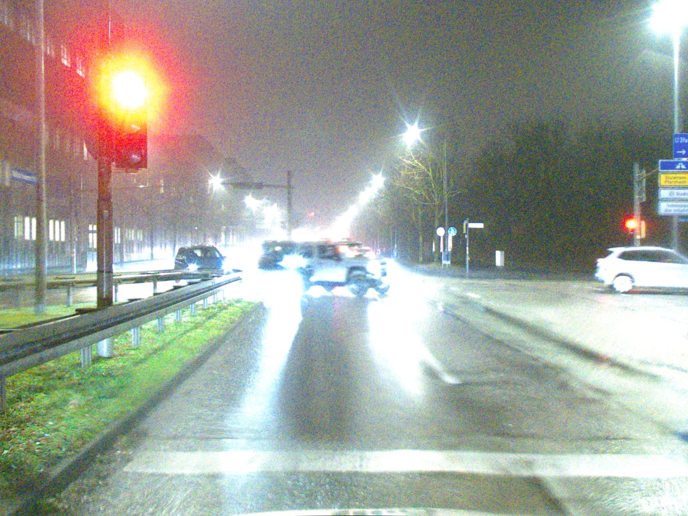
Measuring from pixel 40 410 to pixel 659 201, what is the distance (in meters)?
25.0

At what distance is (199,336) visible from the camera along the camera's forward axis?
10726 mm

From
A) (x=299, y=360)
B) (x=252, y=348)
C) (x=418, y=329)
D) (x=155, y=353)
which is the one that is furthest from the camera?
(x=418, y=329)

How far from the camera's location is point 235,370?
29.9ft

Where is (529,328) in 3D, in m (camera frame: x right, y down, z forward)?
(3.68, 1.34, 13.77)

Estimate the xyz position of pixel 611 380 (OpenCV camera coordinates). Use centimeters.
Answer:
(327, 143, 847)

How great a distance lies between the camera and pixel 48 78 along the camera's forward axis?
13.1 metres

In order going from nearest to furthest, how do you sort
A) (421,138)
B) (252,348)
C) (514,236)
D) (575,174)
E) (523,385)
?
(523,385) < (252,348) < (575,174) < (421,138) < (514,236)

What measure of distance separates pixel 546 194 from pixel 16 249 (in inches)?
1779

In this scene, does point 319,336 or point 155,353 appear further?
point 319,336

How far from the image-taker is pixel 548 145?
69466 mm

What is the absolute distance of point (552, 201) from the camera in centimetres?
6392

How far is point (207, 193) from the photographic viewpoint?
4551cm

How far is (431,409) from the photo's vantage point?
6930mm

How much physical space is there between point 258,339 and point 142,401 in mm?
5795

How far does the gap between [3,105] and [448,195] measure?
1442 inches

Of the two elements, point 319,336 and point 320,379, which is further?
point 319,336

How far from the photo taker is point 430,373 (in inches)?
352

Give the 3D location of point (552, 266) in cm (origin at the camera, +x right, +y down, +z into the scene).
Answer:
(1550, 62, 5138)

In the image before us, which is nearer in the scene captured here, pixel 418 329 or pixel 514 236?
pixel 418 329

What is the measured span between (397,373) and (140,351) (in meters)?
3.35

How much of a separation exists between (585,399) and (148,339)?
6048 mm

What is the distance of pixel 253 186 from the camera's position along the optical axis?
45453 millimetres
